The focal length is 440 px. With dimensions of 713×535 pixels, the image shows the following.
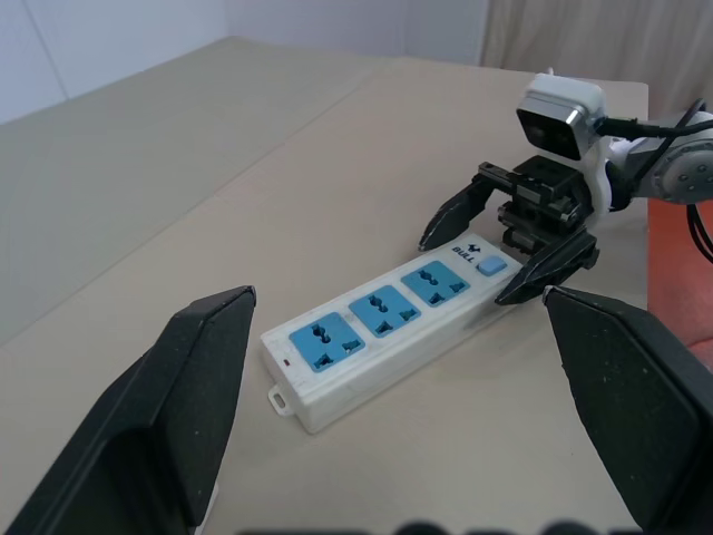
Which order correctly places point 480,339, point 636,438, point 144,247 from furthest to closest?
point 144,247, point 480,339, point 636,438

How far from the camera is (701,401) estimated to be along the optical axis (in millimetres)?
59

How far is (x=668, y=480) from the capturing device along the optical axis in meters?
0.06

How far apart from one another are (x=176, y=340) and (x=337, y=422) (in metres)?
0.18

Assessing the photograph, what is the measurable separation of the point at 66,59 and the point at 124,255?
1.471ft

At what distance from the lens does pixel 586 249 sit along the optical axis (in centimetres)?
27.8

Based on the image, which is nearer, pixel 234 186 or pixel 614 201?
pixel 614 201

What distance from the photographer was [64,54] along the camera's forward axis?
1.995ft

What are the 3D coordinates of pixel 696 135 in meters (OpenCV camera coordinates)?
(0.219, -0.086, 0.279)

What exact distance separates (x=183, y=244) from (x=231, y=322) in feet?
0.98

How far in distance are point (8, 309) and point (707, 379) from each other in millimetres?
387

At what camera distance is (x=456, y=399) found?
0.25 m

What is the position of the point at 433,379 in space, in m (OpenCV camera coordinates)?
(0.045, 0.064, 0.257)

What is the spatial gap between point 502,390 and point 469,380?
1.9cm

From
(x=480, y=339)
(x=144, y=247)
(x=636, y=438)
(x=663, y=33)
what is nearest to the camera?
(x=636, y=438)

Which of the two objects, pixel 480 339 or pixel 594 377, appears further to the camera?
pixel 480 339

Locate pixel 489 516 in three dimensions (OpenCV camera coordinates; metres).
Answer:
(0.061, 0.113, 0.199)

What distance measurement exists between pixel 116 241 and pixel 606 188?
1.223 ft

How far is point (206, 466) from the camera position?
0.240ft

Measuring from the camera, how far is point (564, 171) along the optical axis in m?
0.28

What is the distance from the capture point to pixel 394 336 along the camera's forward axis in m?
0.25

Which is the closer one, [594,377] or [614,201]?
[594,377]

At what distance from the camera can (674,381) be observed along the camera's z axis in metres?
0.06
